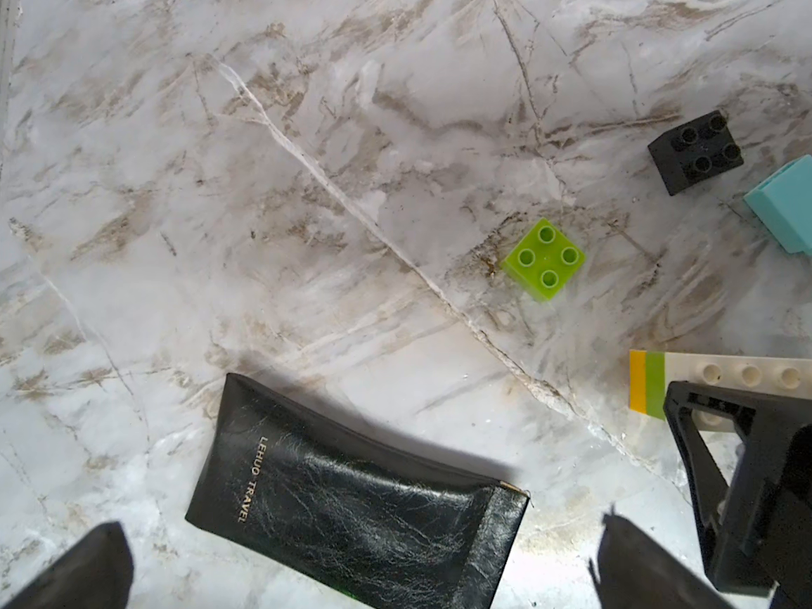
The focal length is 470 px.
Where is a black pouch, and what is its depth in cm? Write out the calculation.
Position in the image: (354, 516)
Endpoints: (208, 454), (502, 573)
Size in the image = sqrt((502 - 208)^2 + (573 - 454)^2) = 317 px
True size: about 17.1 cm
Distance = focal length * true size / size in the image = 470 * 17.1 / 317 = 25.4 cm
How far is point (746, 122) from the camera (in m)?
0.28
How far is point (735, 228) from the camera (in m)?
0.27
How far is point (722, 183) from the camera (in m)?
0.27
